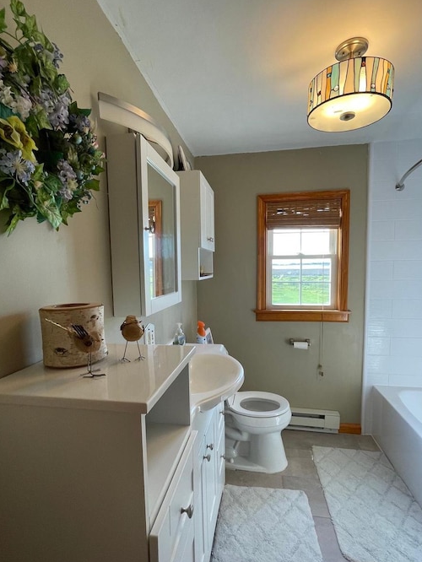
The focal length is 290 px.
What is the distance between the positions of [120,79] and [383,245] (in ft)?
7.01

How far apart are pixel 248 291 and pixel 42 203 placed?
198 cm

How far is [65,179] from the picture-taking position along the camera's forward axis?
72 centimetres

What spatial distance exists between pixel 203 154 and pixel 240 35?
1272mm

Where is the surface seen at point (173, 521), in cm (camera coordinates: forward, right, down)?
(63, -9, 56)

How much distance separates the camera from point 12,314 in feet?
2.22

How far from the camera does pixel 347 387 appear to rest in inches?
93.0

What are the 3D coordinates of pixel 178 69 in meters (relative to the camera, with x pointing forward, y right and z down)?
(1.45, -0.16, -1.02)

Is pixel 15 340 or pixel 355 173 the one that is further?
pixel 355 173

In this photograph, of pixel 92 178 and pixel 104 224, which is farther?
pixel 104 224

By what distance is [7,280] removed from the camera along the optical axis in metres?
0.67

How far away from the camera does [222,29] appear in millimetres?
1219

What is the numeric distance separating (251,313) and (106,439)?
80.6 inches

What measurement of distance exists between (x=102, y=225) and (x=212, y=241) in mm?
1192

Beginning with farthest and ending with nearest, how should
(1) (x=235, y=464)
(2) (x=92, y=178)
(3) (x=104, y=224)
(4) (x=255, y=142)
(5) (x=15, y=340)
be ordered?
1. (4) (x=255, y=142)
2. (1) (x=235, y=464)
3. (3) (x=104, y=224)
4. (2) (x=92, y=178)
5. (5) (x=15, y=340)

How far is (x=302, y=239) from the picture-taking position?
246 centimetres

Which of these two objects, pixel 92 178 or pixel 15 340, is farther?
pixel 92 178

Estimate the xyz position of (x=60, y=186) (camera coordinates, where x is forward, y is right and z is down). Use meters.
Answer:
(0.71, -0.37, -0.23)

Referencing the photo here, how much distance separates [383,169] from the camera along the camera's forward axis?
2.29 metres

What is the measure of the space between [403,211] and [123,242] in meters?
2.24

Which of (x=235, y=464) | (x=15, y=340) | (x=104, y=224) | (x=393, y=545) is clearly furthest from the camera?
(x=235, y=464)

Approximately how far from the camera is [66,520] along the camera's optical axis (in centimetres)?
53

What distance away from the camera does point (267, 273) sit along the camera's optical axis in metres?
2.51
